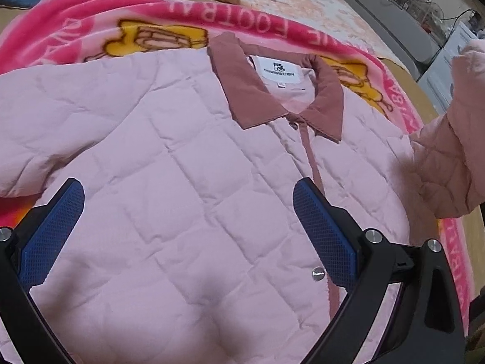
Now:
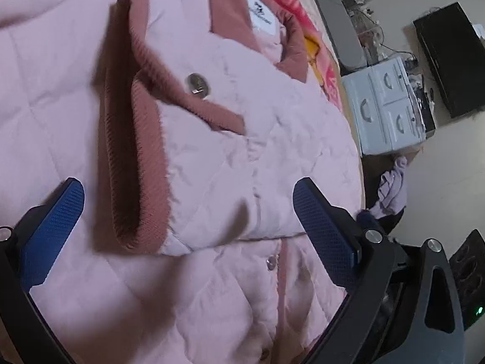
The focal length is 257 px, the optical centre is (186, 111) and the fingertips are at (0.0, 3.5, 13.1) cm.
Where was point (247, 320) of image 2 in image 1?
[290, 323]
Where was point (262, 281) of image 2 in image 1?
[302, 289]
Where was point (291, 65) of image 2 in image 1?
[320, 101]
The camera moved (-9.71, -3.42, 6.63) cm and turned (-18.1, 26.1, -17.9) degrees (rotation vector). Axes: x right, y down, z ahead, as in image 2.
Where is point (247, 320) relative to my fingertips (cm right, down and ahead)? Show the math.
Same point in image 1: (290, 323)
Lens distortion: large, but it has little effect on this depth
Without the rotation = (290, 323) rotated by (18.1, -26.1, 17.9) degrees = (117, 210)
Parallax in x = 117 - 247 = -130 px
Pixels from centre = 117 - 186 = -69 px
Depth = (focal length * move right - pixels from centre * move ahead) / parallax = (257 * (-9.71) - (-69) * 6.63) / (-130) = (-2495.47 - (-457.47)) / (-130) = -2038 / (-130) = 15.7 cm
Right of the camera ≈ 5.0 cm
Down from the camera ≈ 17.5 cm
Offset = (right, down, depth) - fingertips = (5.0, 17.5, 15.7) - (0.0, 3.5, 13.1) = (5.0, 14.0, 2.6) cm
Between the fingers? no
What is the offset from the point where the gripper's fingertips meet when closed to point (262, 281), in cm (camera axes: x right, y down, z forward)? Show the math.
Same point in image 1: (302, 289)
Lens distortion: large, but it has little effect on this depth
Without the rotation = (302, 289) rotated by (18.1, -26.1, 17.9) degrees = (135, 187)
Parallax in x = 135 - 262 = -127 px
Pixels from centre = 135 - 186 = -51 px
Depth = (focal length * move right - pixels from centre * move ahead) / parallax = (257 * (-9.71) - (-51) * 6.63) / (-127) = (-2495.47 - (-338.13)) / (-127) = -2157.34 / (-127) = 17.0 cm
Right of the camera ≈ 6.2 cm
Down from the camera ≈ 13.9 cm
Offset = (right, down, depth) - fingertips = (6.2, 13.9, 17.0) - (0.0, 3.5, 13.1) = (6.2, 10.4, 3.9) cm
Between the fingers? no
